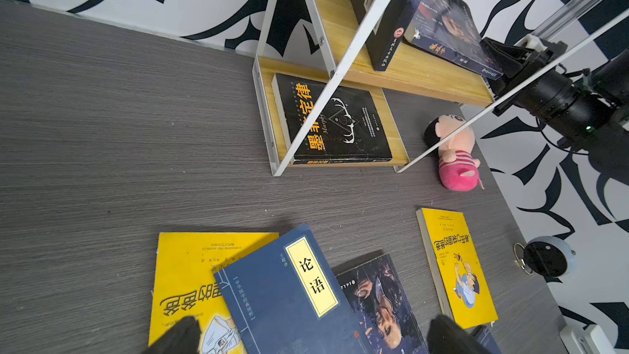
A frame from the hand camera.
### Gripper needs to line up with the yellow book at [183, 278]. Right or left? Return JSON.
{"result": "left"}

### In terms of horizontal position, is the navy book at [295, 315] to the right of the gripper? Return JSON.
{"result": false}

